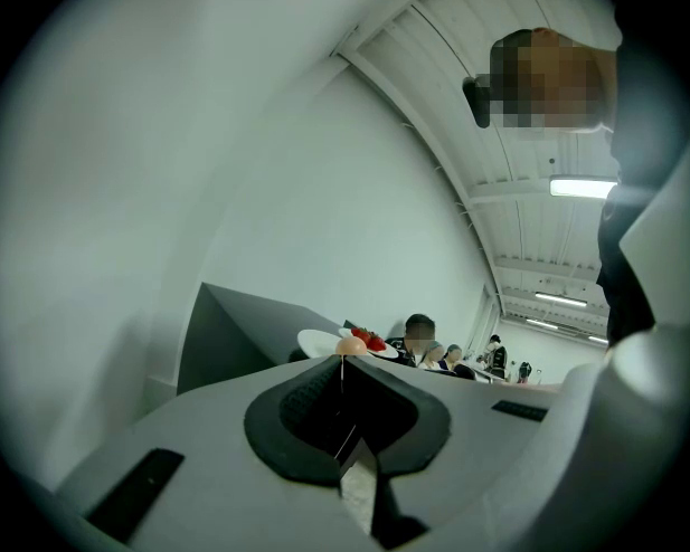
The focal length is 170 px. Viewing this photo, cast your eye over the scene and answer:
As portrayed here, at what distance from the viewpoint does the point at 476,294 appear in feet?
8.34

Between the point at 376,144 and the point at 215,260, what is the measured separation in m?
1.29

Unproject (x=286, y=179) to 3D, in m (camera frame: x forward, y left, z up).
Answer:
(0.780, 0.301, 0.505)

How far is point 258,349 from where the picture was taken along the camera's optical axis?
0.567ft

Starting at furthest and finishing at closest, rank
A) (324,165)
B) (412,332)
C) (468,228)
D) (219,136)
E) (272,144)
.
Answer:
1. (468,228)
2. (412,332)
3. (324,165)
4. (272,144)
5. (219,136)

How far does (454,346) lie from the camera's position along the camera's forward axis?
6.559 feet

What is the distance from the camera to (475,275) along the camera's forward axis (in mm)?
2394

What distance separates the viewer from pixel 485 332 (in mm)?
3509

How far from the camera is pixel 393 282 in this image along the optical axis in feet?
4.36

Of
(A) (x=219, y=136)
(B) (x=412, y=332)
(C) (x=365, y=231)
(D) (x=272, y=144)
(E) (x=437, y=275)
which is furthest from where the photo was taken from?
(E) (x=437, y=275)

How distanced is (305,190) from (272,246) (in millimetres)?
356

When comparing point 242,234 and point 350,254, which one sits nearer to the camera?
point 242,234

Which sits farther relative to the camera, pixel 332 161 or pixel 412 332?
pixel 412 332

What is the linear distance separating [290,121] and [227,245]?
0.76m

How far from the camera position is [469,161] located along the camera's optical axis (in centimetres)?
140.2

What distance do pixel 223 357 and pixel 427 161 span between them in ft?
6.65

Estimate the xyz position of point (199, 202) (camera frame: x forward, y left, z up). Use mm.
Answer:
(560, 630, 317)

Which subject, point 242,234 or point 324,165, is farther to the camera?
point 324,165

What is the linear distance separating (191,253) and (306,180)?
2.234 feet

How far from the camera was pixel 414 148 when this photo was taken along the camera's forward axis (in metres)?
1.28

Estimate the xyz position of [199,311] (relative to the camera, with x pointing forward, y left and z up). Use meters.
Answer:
(0.277, 0.295, -0.073)

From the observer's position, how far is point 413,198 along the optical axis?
133.6 cm

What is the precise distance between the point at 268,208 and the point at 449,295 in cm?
215.0
